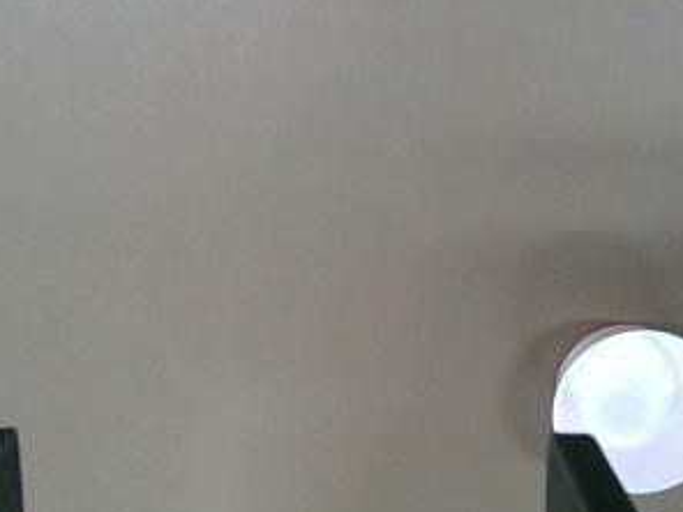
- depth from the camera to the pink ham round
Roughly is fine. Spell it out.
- Not found.
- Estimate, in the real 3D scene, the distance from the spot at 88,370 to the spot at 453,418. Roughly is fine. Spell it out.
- Twenty-seven centimetres.
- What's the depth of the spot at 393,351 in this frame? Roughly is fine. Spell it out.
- Sixty-seven centimetres.
